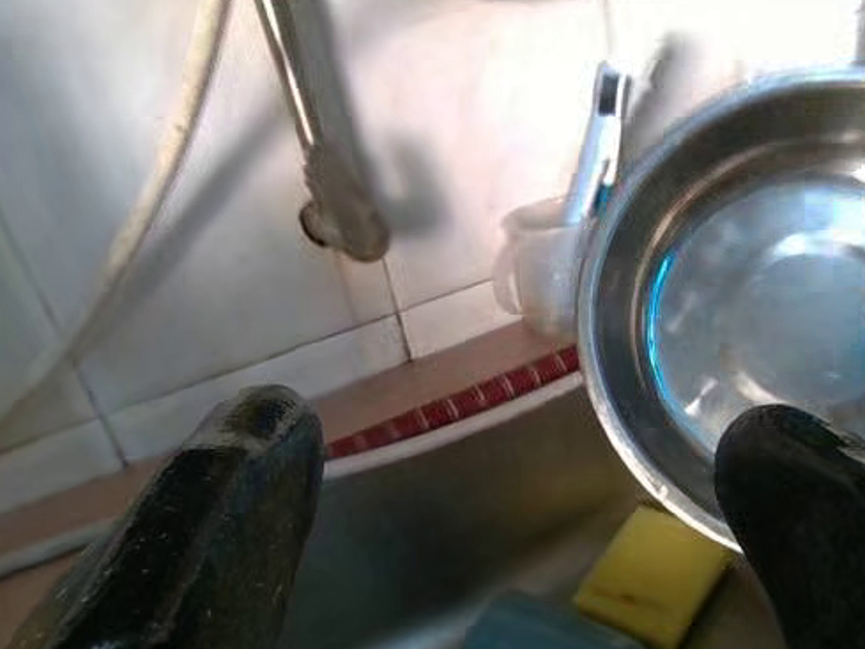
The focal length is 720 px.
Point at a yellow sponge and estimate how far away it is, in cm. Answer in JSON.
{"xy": [653, 577], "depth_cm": 44.4}
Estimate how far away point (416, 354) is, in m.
0.487
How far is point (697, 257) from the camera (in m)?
0.207
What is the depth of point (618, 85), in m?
0.383
